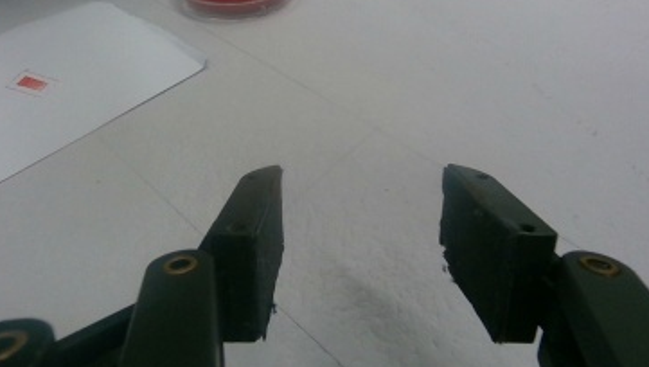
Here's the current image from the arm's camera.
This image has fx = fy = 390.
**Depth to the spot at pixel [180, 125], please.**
19 cm

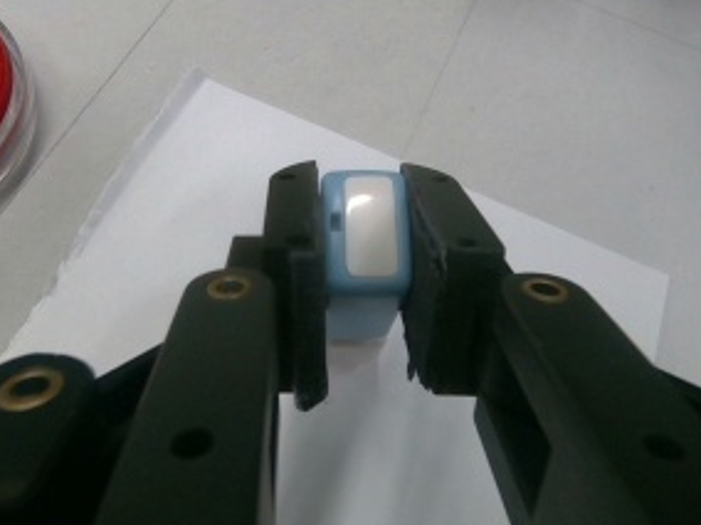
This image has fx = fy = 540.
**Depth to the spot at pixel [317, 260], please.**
9 cm

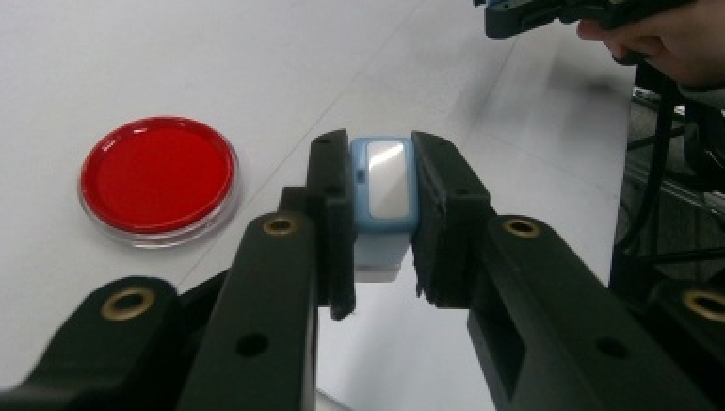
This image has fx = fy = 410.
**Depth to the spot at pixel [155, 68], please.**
27 cm

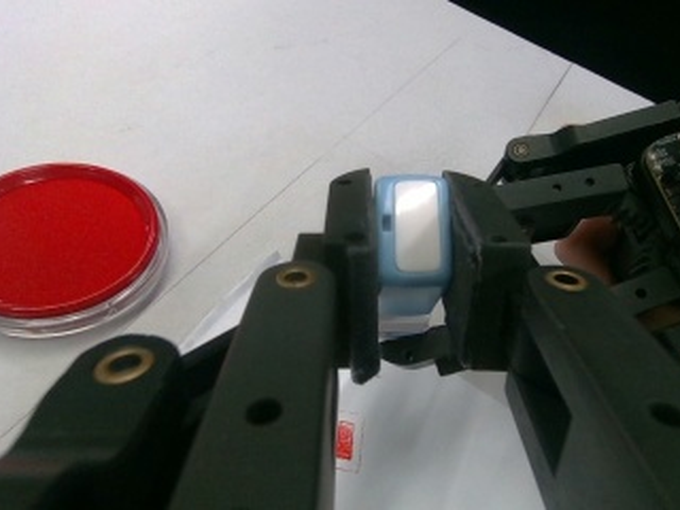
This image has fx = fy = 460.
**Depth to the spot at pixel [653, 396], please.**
5 cm

